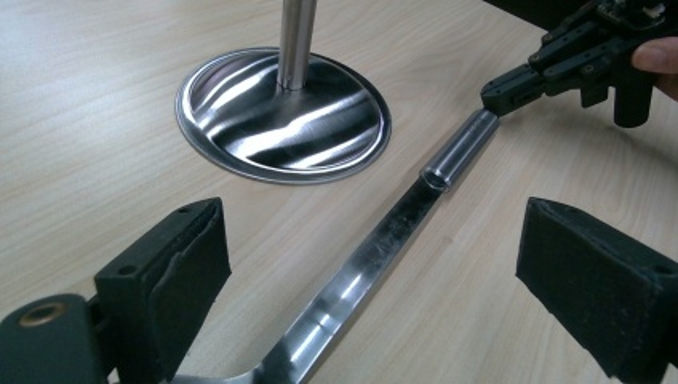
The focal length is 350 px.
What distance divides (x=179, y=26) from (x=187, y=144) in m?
0.139

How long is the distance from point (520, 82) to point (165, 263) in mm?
270

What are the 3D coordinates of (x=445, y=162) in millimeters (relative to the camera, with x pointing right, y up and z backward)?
(67, 19, -219)

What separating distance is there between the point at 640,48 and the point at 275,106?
24.3 centimetres

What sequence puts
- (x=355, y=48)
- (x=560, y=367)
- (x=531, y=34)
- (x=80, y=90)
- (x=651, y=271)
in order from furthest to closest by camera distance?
1. (x=531, y=34)
2. (x=355, y=48)
3. (x=80, y=90)
4. (x=560, y=367)
5. (x=651, y=271)

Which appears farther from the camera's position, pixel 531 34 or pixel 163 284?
pixel 531 34

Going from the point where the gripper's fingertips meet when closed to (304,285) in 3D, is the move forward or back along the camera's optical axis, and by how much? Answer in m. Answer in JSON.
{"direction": "forward", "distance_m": 0.056}

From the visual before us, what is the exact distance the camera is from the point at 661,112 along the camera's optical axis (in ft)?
1.168

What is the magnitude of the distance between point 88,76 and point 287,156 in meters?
0.147

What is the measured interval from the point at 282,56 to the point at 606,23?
0.228 metres

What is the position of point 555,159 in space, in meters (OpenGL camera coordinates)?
(0.170, 0.026, -0.272)

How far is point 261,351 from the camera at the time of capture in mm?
147

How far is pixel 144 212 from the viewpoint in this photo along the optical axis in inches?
6.98

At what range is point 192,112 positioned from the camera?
0.219 meters

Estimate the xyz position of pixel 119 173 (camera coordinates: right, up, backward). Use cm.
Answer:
(-12.0, 1.0, -18.8)

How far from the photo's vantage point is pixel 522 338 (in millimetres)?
173

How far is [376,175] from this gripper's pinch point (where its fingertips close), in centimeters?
11.3

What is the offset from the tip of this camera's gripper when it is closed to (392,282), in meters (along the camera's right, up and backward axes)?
(0.018, -0.039, -0.065)

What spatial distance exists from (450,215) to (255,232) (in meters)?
0.118

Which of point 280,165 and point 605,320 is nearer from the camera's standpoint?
point 605,320

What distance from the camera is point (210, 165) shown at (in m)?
0.203

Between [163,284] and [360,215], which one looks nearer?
[163,284]

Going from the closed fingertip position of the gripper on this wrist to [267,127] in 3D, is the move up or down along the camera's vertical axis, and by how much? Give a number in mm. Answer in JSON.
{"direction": "up", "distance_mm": 49}

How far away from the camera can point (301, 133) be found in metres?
0.226

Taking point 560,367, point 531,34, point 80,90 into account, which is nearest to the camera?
point 560,367

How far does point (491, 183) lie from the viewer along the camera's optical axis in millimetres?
240

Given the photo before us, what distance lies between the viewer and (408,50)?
1.105 feet
